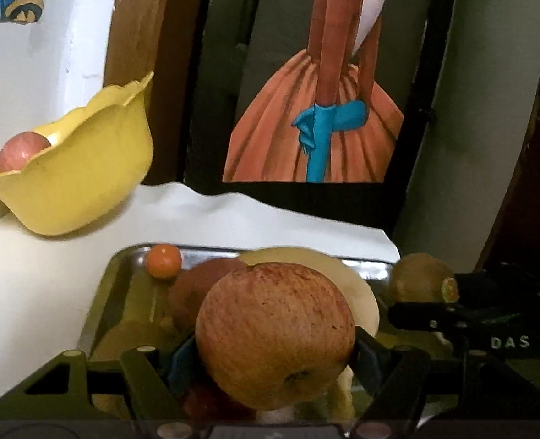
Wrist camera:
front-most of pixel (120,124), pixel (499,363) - Pixel (499,363).
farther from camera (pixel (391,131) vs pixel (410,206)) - Pixel (410,206).
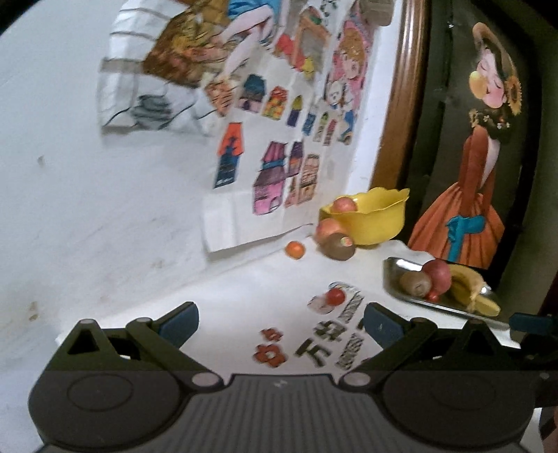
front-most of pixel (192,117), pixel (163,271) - Pixel (192,117).
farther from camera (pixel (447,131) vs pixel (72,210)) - Pixel (447,131).
